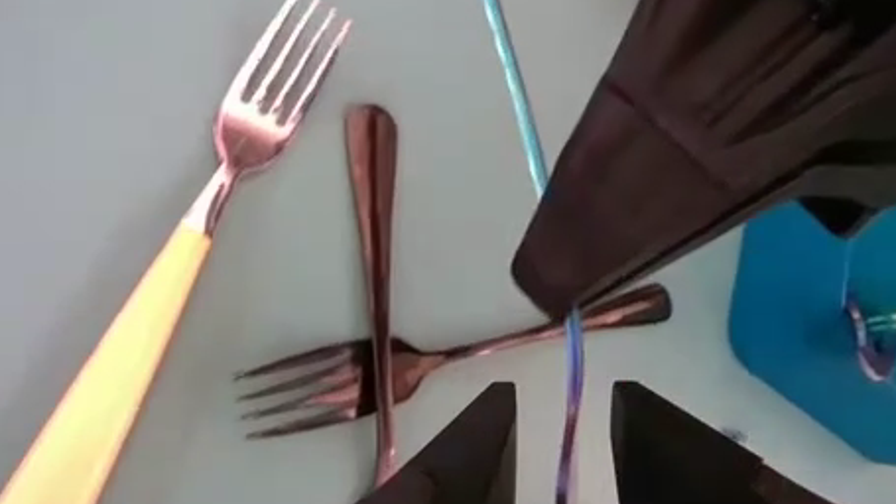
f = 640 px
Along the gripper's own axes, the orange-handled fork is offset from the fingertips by 5 inches to the left, 2 inches down and 1 inch forward.
